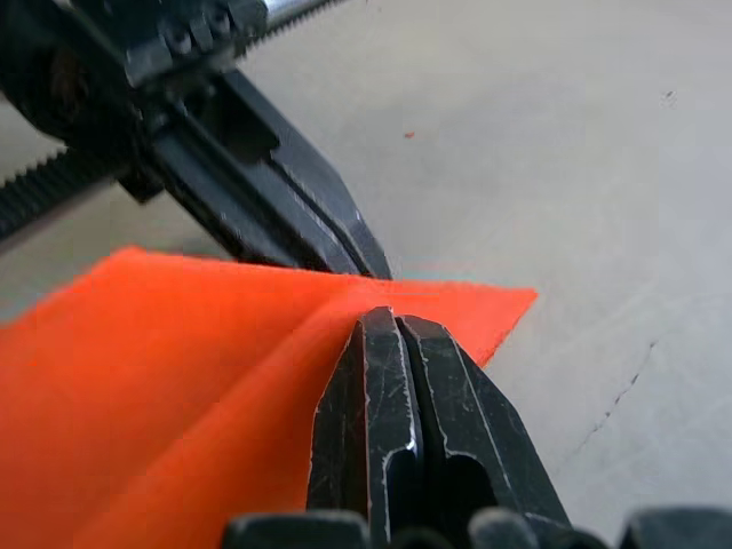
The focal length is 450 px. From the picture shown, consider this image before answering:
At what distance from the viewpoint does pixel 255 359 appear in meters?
0.100

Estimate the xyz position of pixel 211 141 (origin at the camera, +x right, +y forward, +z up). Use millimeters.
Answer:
(-36, 103, 30)

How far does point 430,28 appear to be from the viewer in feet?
0.675

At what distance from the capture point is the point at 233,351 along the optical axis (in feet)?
0.334

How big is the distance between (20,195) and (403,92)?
0.448 ft

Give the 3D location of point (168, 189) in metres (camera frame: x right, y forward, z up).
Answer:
(-0.047, 0.107, 0.020)

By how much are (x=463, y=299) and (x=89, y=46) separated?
9.9 centimetres

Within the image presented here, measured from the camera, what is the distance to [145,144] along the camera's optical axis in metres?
0.101

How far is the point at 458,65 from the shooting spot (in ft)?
0.618

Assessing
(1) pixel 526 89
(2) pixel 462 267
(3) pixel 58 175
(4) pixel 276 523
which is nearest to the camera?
(4) pixel 276 523

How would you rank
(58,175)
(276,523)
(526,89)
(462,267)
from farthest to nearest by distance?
1. (526,89)
2. (462,267)
3. (58,175)
4. (276,523)

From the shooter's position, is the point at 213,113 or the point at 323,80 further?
the point at 323,80

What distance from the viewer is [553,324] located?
11.8 centimetres

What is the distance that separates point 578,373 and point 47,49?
0.142 meters

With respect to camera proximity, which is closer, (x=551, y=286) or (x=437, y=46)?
(x=551, y=286)

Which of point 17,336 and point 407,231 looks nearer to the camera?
point 17,336

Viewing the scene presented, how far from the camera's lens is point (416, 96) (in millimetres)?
180

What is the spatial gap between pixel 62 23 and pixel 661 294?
156 millimetres

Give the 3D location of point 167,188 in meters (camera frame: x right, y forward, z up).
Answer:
(-0.047, 0.106, 0.020)

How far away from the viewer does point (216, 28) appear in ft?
0.308

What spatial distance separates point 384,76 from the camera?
0.190m

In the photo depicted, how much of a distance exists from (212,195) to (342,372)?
0.175ft

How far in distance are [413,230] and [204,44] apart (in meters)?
0.076
